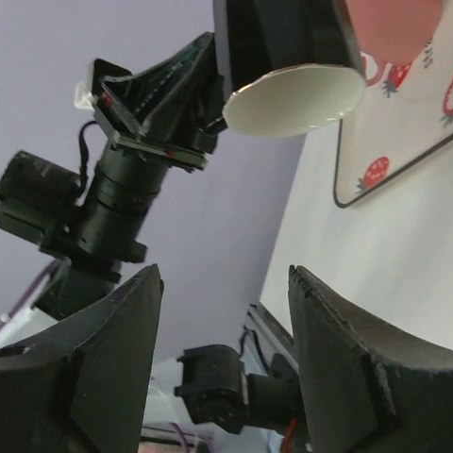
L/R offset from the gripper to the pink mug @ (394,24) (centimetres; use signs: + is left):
-18.6
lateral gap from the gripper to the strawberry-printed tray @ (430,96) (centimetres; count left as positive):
-20.7
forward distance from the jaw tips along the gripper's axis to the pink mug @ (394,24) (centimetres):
37.5
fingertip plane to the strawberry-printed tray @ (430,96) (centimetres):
28.0
